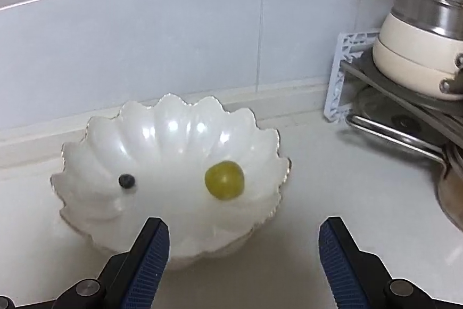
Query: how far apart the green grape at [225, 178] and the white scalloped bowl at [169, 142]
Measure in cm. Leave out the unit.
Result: 13.6
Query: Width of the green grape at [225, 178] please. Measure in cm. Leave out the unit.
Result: 4.7
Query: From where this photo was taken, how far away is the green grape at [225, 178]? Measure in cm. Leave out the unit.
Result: 38.3
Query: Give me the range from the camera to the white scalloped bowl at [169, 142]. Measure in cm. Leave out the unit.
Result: 47.8
